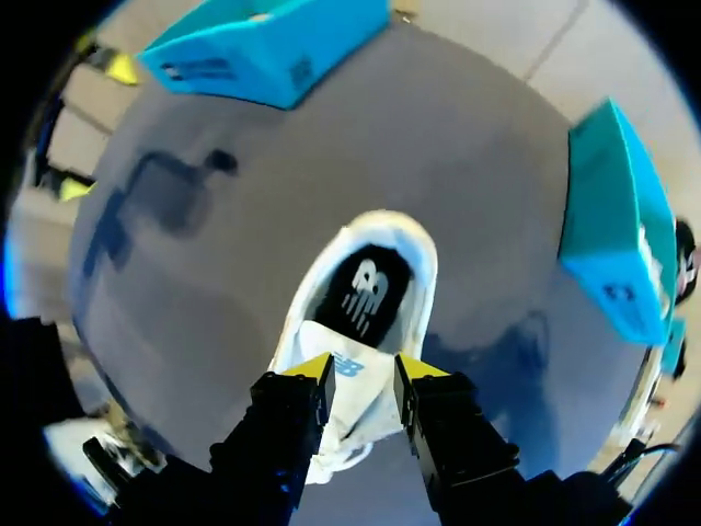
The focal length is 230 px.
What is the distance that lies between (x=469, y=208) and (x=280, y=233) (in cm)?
20.8

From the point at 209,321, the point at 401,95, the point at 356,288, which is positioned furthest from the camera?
the point at 401,95

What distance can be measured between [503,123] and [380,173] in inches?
8.62

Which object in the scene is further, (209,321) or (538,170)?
(538,170)

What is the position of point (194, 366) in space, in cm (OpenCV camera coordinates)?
(-21.8, 12.4, 21.5)

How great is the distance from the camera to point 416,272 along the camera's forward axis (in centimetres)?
13.3

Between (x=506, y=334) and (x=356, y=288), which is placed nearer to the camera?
(x=356, y=288)

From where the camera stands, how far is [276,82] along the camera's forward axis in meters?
0.19

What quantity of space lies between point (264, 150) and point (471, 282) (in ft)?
0.93

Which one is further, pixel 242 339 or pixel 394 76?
pixel 394 76

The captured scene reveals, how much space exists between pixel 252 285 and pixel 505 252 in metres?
0.29

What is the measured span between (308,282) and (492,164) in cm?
26.1

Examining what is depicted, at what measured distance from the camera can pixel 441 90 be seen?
0.800 feet

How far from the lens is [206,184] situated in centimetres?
22.7

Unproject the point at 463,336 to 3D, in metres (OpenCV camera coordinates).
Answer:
(0.107, 0.074, 0.229)

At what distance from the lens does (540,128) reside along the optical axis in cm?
24.9

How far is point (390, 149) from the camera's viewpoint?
0.24 metres

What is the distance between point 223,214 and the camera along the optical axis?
0.742 ft

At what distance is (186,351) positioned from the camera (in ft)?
0.71

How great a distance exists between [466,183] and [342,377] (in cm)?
23.7

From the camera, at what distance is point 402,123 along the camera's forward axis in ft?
0.78

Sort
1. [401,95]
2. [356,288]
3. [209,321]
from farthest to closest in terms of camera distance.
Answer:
[401,95]
[209,321]
[356,288]

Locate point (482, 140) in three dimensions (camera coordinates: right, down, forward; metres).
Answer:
(0.154, -0.169, 0.241)
